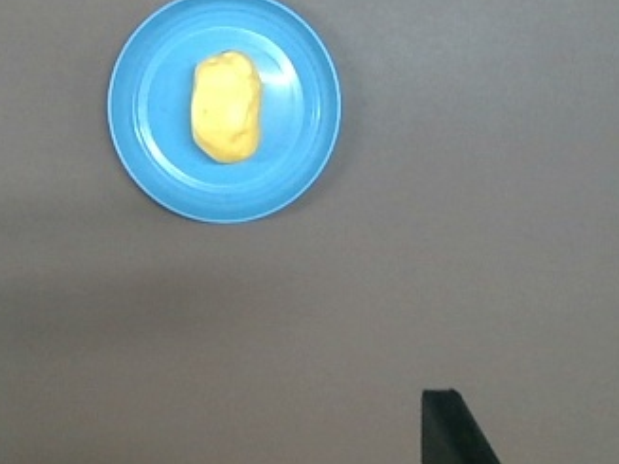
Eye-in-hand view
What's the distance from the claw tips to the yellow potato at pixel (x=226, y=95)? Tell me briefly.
Measured from the fingertips, the yellow potato at pixel (x=226, y=95) is 43.4 centimeters away.
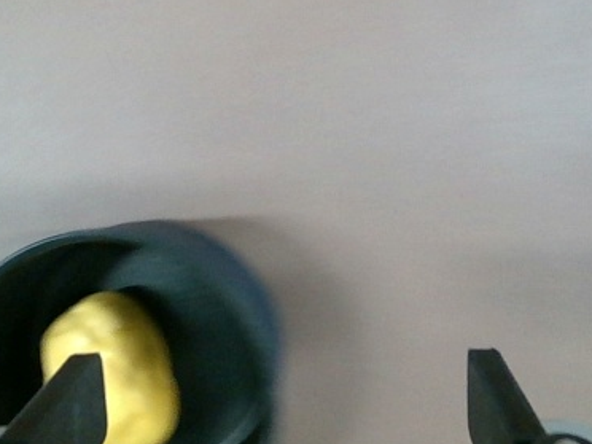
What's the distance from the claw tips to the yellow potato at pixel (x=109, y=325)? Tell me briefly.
Measured from the fingertips, the yellow potato at pixel (x=109, y=325) is 20.0 centimeters away.
